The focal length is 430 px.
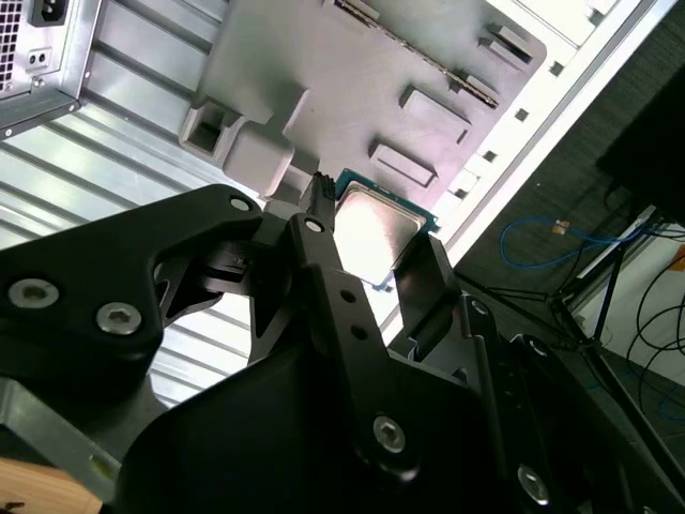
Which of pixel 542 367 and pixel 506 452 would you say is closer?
pixel 506 452

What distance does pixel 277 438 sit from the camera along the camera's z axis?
64 mm

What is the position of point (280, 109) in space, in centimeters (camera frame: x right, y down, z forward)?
(-3.7, -8.7, 25.7)

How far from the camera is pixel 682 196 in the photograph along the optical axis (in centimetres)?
105.0

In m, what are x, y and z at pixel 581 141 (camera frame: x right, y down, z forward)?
(0.686, -0.319, 1.200)

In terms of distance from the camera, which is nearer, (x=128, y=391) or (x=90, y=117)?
(x=128, y=391)

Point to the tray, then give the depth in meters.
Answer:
(353,85), 0.324 meters

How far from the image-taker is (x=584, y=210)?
4.303 feet

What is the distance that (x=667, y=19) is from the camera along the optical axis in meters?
1.032

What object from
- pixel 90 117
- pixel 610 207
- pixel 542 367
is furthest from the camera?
pixel 610 207

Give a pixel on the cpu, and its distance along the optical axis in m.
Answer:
(376, 231), 0.150 m

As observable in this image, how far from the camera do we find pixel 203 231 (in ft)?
0.309

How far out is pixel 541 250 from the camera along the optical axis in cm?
139.3

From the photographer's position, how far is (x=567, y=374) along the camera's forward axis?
4.49 inches

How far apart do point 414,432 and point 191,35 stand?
33.6cm

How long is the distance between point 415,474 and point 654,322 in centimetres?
165.7

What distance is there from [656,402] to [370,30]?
6.352 ft

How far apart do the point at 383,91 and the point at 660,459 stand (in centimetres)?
106.7

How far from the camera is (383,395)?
7.1 cm
